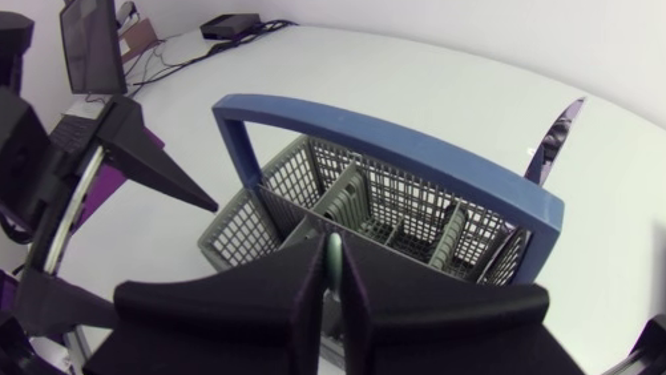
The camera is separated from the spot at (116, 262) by 36.5 centimetres.
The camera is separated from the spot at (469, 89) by 49.5 centimetres.
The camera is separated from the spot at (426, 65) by 57.0 centimetres.
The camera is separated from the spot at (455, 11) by 54.5 centimetres.
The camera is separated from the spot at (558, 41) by 43.3 centimetres.
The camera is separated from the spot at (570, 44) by 41.7 centimetres.
